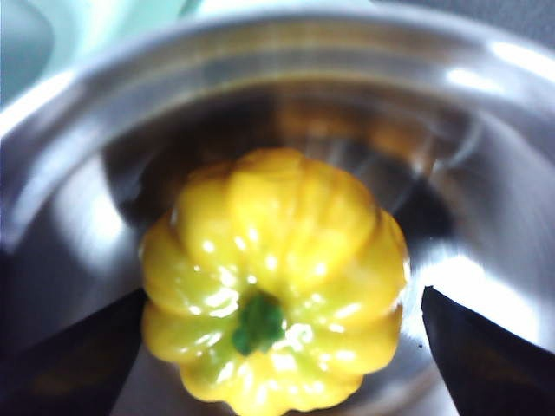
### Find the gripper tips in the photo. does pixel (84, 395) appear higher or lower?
Lower

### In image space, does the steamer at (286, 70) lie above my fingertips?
Yes

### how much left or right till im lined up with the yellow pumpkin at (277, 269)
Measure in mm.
Left: 3 millimeters

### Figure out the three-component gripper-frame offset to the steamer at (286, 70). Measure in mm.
Left: 0 millimeters; up: 67 millimeters; forward: 30 millimeters

